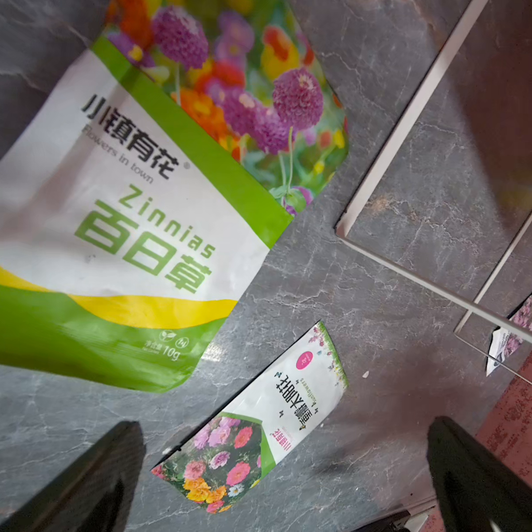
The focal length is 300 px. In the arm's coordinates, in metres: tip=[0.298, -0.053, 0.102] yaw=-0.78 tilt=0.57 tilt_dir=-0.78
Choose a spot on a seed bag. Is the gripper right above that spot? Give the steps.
Seed bag: at (88, 270)
Where the gripper would land: (199, 304)
Offset right in the image ≈ -0.043 m
Offset up in the image ≈ 0.031 m
Image right, in the arm's axes = (cos(yaw), sin(yaw)) = (cos(-0.78), sin(-0.78)) = (0.711, -0.703)
Image up, in the arm's axes = (-sin(yaw), cos(yaw)) = (0.703, 0.711)
Move = offset right × image right + offset up × image up = -0.043 × (0.711, -0.703) + 0.031 × (0.703, 0.711) = (-0.009, 0.052) m
New position = tip + move = (0.298, -0.053) + (-0.009, 0.052) = (0.289, -0.001) m
Distance to move = √((-0.009)² + 0.052²) = 0.053 m
Lined up (within 0.02 m)? 0.053 ≥ 0.02, so no
